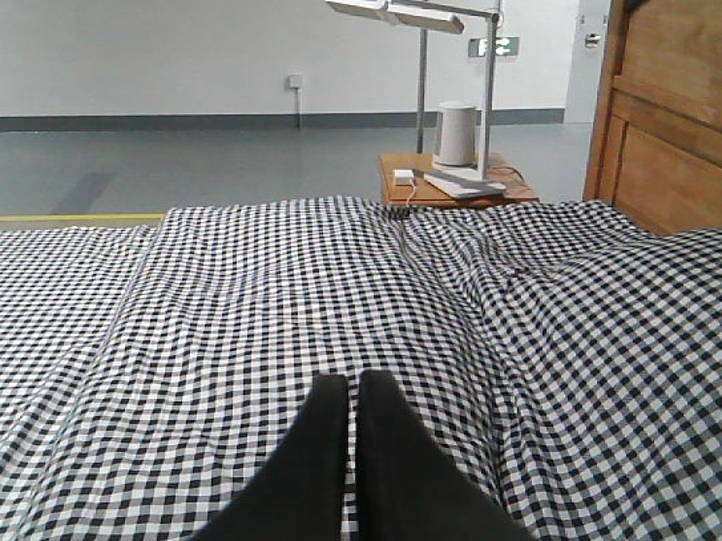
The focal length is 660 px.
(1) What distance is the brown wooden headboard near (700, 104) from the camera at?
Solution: 1.108 m
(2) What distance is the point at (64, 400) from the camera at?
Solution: 0.912 m
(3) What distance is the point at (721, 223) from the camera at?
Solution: 1.065 m
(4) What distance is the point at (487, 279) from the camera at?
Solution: 1.072 m
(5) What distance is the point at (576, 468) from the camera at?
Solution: 0.725 m
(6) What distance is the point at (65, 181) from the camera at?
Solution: 3.622 m
